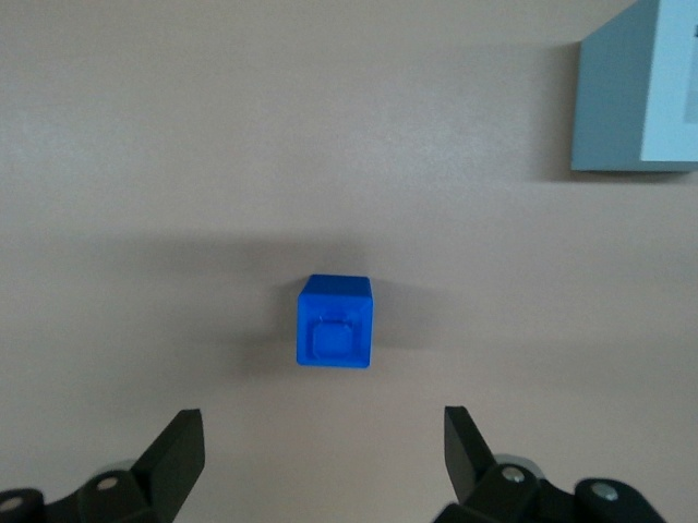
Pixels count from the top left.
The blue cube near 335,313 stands 73 millimetres high.
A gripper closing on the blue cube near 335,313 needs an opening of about 44 millimetres.
